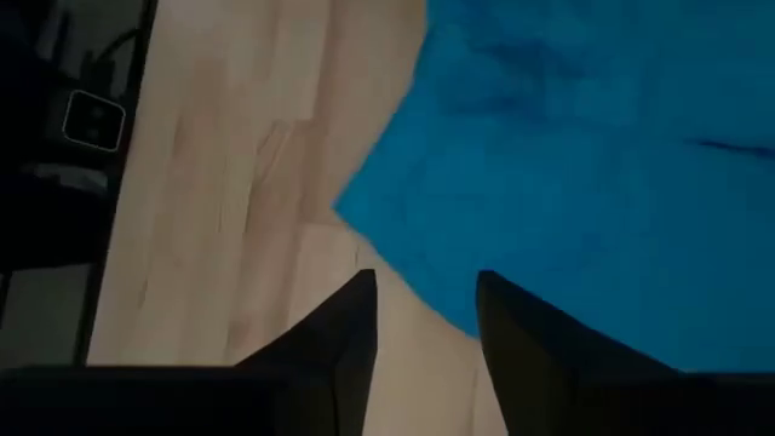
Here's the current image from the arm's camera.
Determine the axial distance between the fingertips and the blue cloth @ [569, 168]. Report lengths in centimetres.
12.4
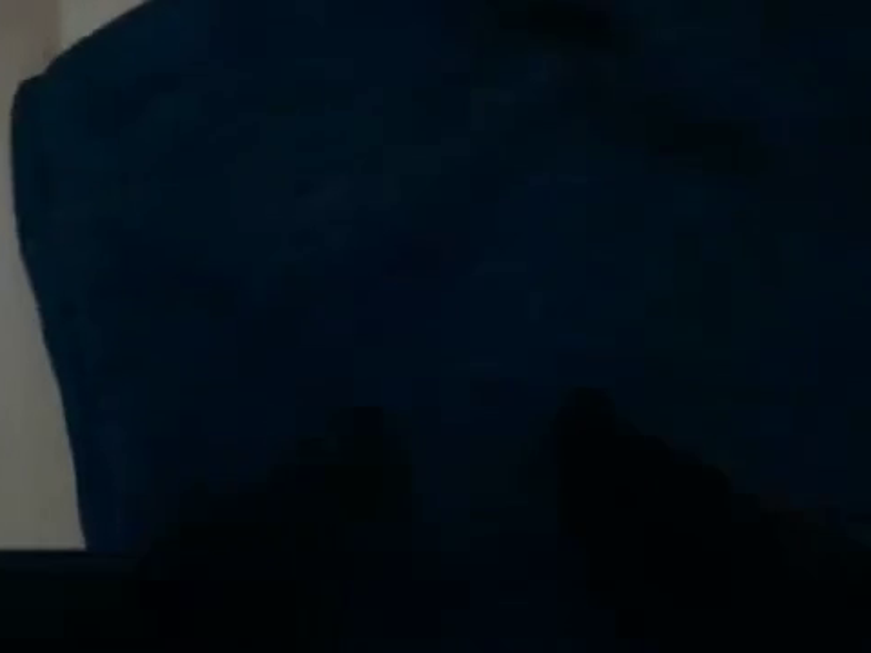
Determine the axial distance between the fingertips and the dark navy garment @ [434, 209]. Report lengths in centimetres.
1.7
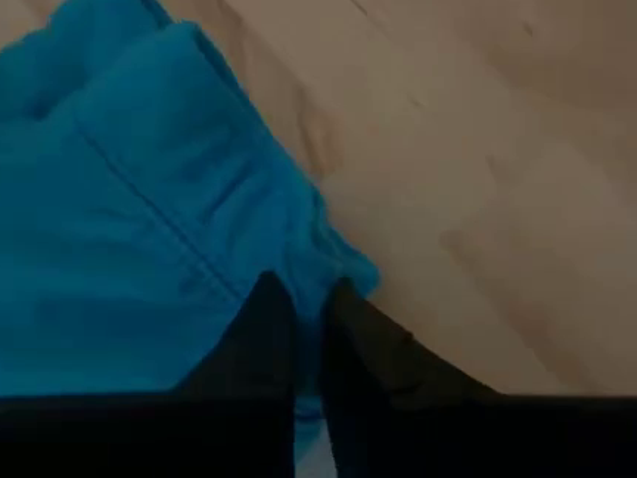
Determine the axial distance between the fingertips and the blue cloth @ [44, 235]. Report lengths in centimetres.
3.1
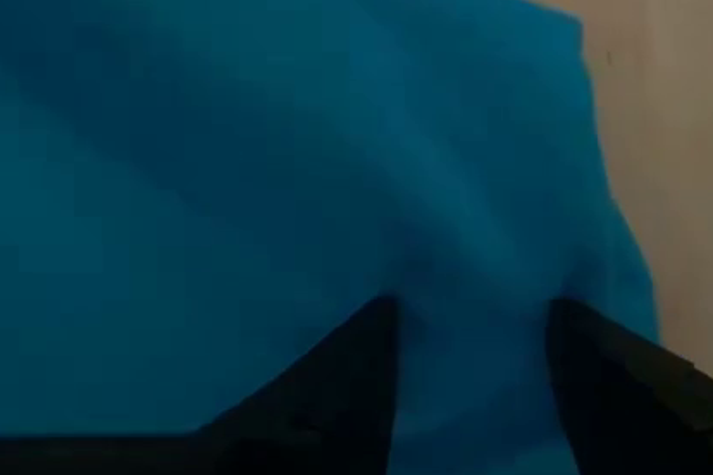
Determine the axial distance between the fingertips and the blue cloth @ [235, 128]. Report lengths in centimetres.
0.9
